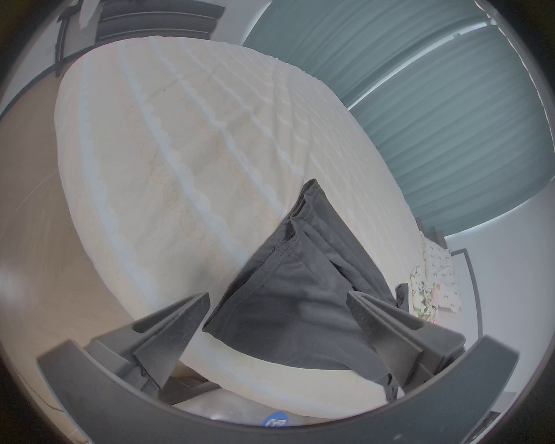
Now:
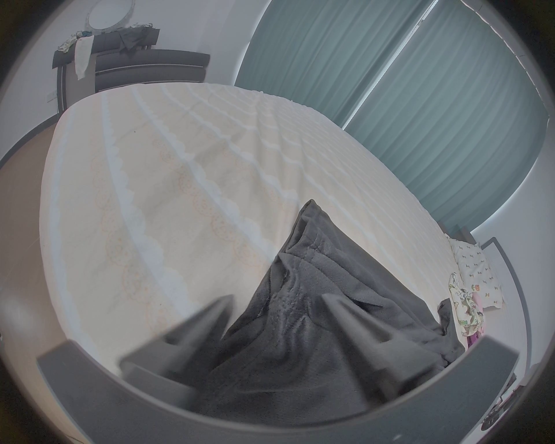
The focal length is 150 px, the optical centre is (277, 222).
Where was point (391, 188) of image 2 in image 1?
[379, 178]
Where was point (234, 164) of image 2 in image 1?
[257, 137]
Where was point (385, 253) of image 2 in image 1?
[360, 229]
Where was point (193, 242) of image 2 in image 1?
[231, 197]
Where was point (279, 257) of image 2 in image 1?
[288, 215]
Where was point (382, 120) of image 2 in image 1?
[389, 110]
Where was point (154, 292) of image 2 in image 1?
[206, 232]
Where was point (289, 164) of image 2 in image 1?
[298, 143]
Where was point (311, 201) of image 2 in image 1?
[314, 180]
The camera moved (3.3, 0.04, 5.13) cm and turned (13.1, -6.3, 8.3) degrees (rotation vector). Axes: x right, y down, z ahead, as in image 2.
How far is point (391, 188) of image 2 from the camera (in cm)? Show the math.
Match in image 1: (379, 178)
Lens distortion: too large to triangulate
Estimated depth ≈ 53.7 cm
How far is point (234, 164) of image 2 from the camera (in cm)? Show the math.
Match in image 1: (257, 137)
Lens distortion: too large to triangulate
Estimated depth ≈ 18.0 cm
